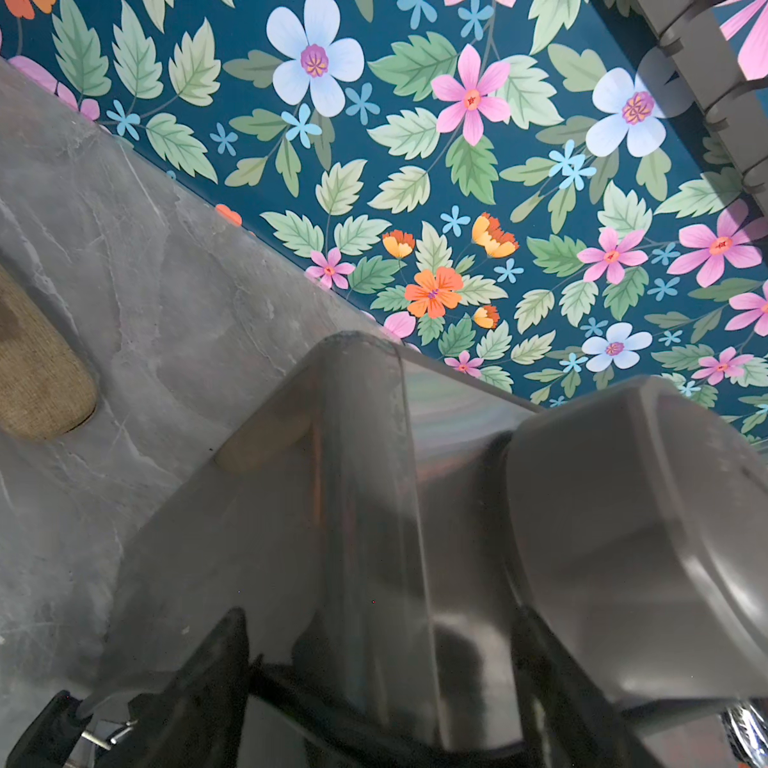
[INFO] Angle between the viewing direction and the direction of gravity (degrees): 48°
